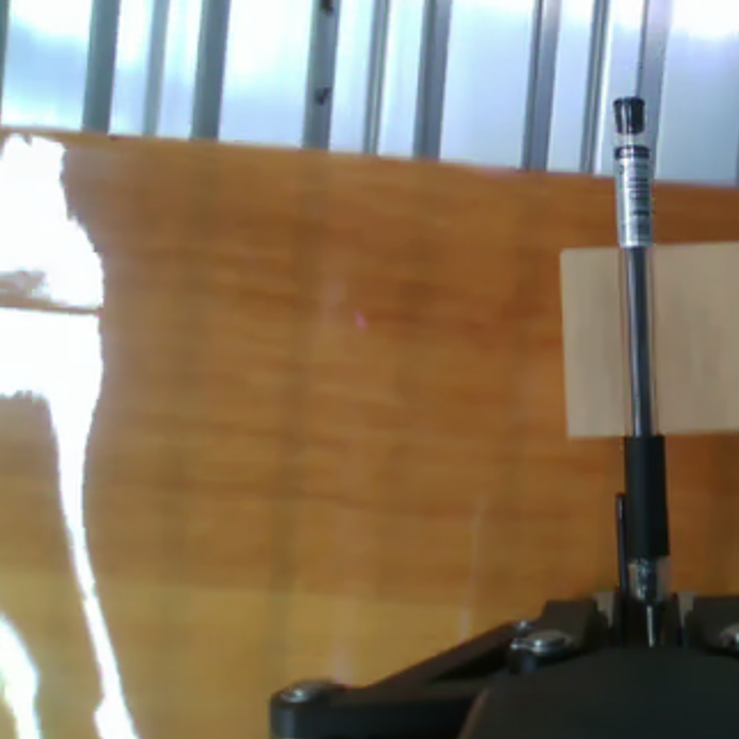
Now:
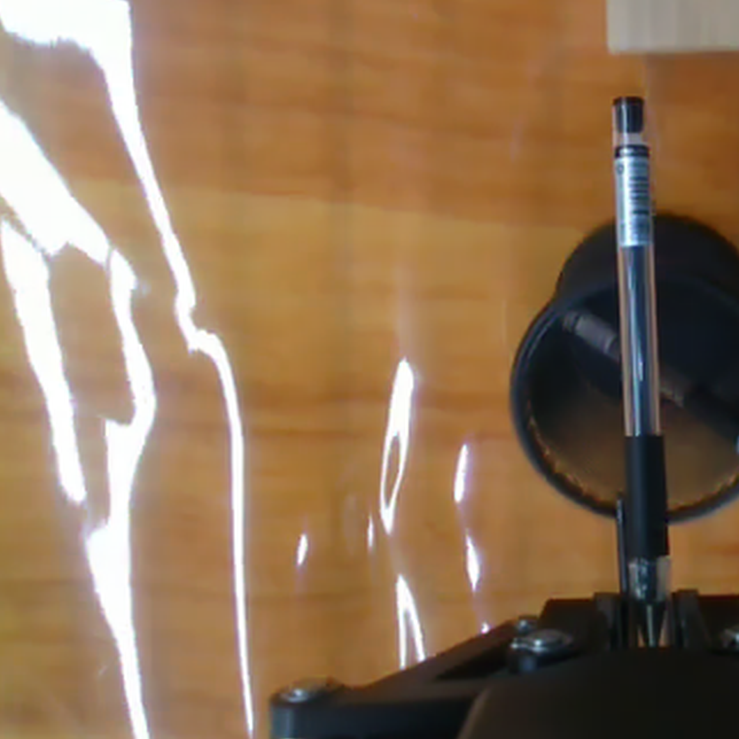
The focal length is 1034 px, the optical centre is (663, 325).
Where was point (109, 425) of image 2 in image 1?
out of view
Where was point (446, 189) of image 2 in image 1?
[399, 569]
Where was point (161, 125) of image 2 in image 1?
[104, 510]
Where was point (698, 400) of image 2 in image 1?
out of view
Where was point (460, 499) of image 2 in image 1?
out of view
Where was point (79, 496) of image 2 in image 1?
out of view
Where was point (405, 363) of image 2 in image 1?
out of view
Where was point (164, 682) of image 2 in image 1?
out of view
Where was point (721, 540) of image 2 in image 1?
out of view
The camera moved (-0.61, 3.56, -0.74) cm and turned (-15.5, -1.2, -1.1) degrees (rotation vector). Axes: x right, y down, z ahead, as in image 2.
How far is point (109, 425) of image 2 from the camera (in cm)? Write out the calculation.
In image 1: out of view, so can't triangulate
Depth by eye ≈ 43.6 cm
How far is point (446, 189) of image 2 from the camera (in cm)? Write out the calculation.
In image 1: (399, 569)
Lens distortion: small
Corrected for the turn = (399, 569) rotated by (15.5, 1.2, 1.1) degrees = (427, 280)
Parallax in y = 280 − 189 = 91 px
Pixels from centre = 280 − 325 = -45 px
Depth = (focal length × move down − pixels from centre × move ahead) / parallax = (1034 × 3.56 − (-45) × (-0.74)) / 91 = (3681.04 − 33.3) / 91 = 3647.74 / 91 = 40.1 cm
